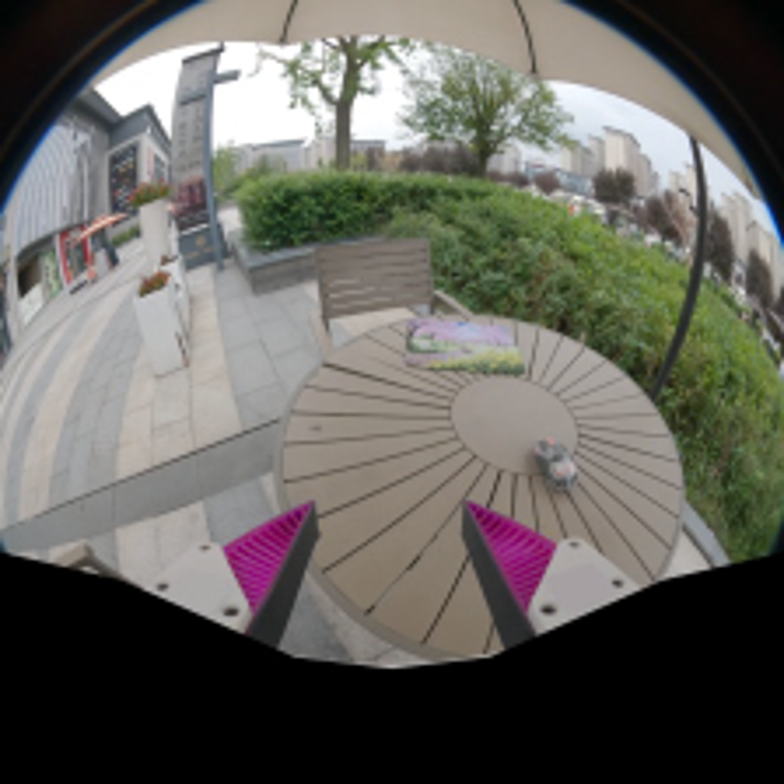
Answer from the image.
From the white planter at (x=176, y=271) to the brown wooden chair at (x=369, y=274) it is 2400mm.
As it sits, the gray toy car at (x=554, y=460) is 26mm tall.
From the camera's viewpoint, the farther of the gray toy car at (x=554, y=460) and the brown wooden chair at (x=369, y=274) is the brown wooden chair.
